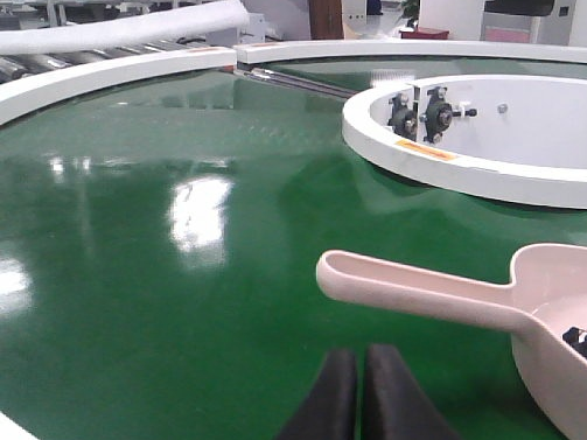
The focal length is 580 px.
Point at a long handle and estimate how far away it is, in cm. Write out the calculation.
Location: (351, 278)
Edges: (317, 270), (522, 311)
Apparent size = √((522 - 317)² + (311 - 270)²) = 209 px
True size ≈ 11.7 cm
Distance = focal length × true size / apparent size = 580 × 11.7 / 209 = 32.5 cm
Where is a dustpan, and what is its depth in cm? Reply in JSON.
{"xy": [564, 287], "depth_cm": 45.0}
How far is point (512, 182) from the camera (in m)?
0.626
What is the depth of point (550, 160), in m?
1.157
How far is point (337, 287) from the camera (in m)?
0.302
